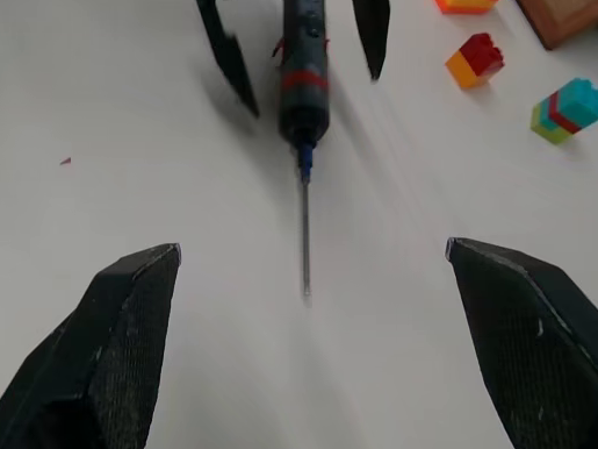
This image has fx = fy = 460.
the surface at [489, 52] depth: 41.1cm
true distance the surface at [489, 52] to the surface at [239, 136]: 25.0cm
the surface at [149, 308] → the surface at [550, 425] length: 6.6cm
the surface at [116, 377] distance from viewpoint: 6.4cm
